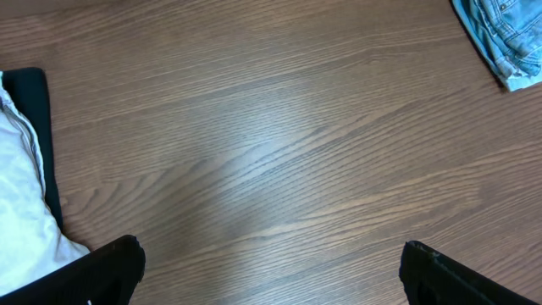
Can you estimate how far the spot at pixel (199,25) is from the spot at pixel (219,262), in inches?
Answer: 13.6 inches
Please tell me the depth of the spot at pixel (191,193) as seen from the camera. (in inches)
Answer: 15.1 inches
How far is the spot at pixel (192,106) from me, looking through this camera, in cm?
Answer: 39.6 centimeters
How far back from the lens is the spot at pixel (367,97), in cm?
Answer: 44.0 centimeters
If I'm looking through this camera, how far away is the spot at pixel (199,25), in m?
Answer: 0.410 meters
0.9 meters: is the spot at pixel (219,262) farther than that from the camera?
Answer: No
